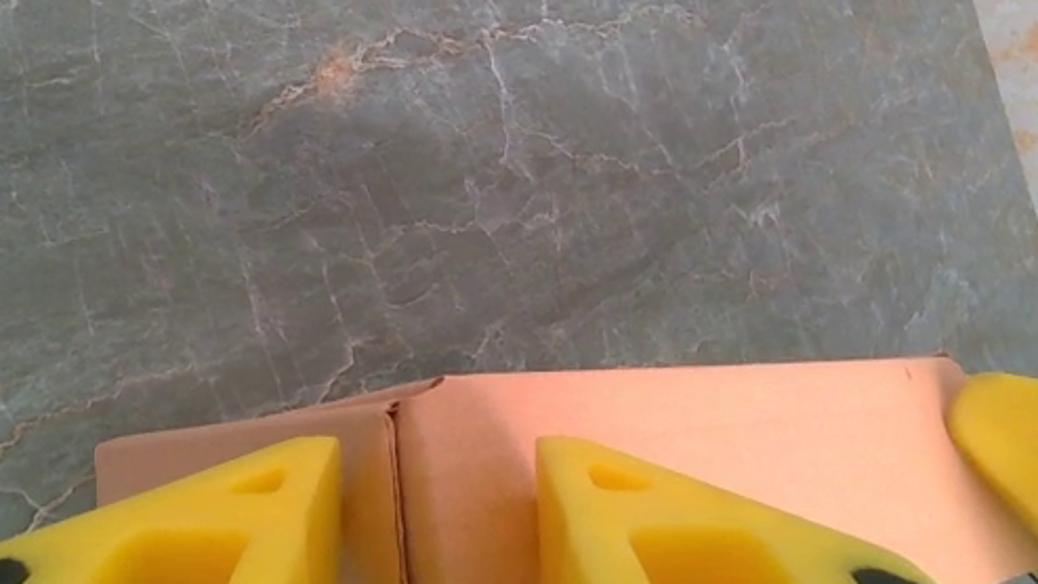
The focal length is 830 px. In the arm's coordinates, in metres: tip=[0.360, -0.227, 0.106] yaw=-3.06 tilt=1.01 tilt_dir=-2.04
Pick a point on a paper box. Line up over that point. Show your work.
Paper box: at (841, 444)
Going straight down, the gripper lands at: (433, 478)
Offset right in the picture ≈ 0.081 m
Offset up in the picture ≈ 0.004 m
Picture right, in the arm's axes = (cos(yaw), sin(yaw)) = (cos(-3.06), sin(-3.06)) = (-0.997, -0.082)
Picture up, in the arm's axes = (-sin(yaw), cos(yaw)) = (0.082, -0.997)
Move = offset right × picture right + offset up × picture up = 0.081 × (-0.997, -0.082) + 0.004 × (0.082, -0.997) = (-0.080, -0.011) m
New position = tip + move = (0.360, -0.227) + (-0.080, -0.011) = (0.280, -0.238) m
Length of the move = √((-0.080)² + (-0.011)²) = 0.081 m
Lined up before moving (within 0.02 m)? 0.081 ≥ 0.02, so no
